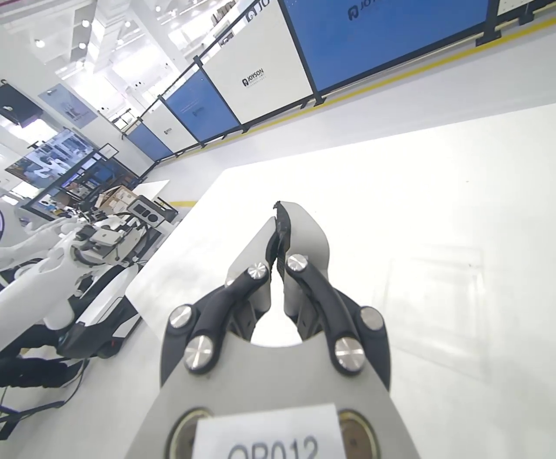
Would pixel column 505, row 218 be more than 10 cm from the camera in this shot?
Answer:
Yep.
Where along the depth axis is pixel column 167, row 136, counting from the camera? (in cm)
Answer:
398.3 cm, roughly.
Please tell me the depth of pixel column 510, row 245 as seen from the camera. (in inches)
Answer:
Depth: 9.0 in.
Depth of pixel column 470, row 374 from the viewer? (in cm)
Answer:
Looks like 18.3 cm.
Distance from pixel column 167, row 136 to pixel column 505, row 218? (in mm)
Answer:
That's roughly 4882 mm.
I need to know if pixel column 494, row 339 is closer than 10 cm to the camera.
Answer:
Nope.
